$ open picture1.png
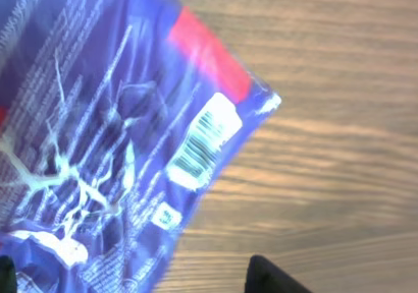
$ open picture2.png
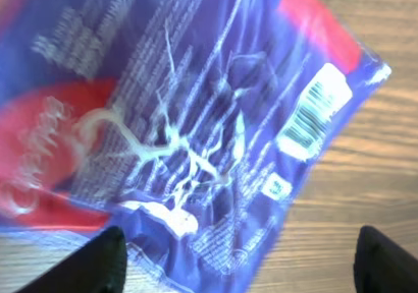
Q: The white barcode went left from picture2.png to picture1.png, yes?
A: yes
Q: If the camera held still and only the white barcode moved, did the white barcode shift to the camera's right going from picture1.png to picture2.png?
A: yes
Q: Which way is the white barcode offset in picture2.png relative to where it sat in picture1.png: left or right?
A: right
